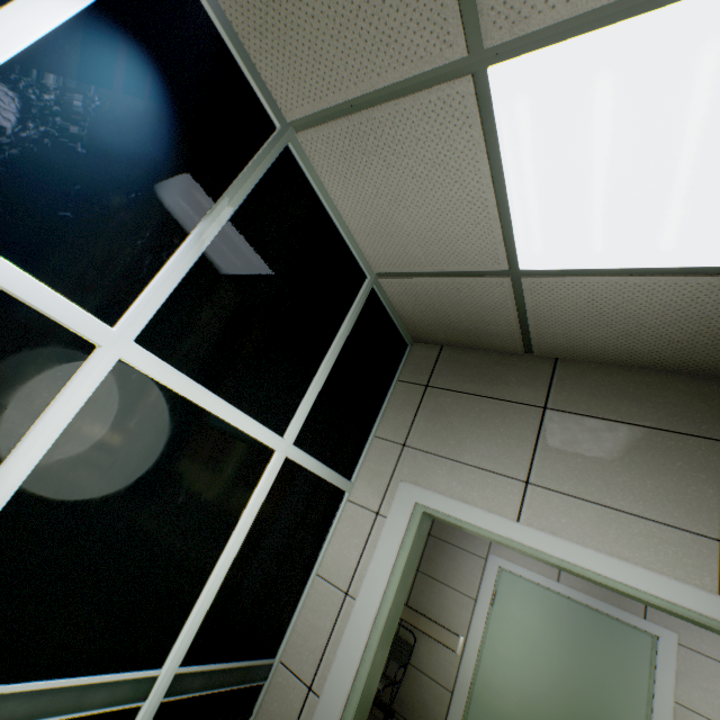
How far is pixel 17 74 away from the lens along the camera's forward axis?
99 centimetres

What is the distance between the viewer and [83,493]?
1.25 metres

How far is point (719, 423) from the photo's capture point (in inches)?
72.6

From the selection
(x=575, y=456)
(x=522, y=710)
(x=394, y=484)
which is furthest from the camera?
(x=522, y=710)

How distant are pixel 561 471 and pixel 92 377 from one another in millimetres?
2273

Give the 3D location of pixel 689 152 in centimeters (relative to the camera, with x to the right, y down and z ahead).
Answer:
(108, -68, 118)

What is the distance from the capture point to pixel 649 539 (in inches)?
67.8

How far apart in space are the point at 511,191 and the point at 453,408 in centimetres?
146

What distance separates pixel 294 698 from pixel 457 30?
10.3ft

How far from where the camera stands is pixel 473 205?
1.68m

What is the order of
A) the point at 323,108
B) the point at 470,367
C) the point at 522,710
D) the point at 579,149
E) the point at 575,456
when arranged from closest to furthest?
the point at 579,149, the point at 323,108, the point at 575,456, the point at 470,367, the point at 522,710

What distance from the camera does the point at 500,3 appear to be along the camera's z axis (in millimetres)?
1067

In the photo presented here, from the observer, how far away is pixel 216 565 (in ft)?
5.65

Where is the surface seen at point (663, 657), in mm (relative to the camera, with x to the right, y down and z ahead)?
(3010, 2954, 3574)

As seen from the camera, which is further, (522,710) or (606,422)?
(522,710)

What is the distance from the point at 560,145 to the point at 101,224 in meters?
1.63

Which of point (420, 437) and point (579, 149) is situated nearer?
point (579, 149)

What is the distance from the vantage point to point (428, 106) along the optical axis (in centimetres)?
139

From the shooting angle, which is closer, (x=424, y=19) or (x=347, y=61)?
(x=424, y=19)

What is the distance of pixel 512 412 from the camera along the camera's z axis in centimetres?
234

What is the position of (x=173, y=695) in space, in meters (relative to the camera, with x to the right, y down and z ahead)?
(-0.84, 1.51, 1.62)

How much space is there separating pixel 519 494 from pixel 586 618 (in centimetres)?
322

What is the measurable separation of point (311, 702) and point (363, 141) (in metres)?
2.90
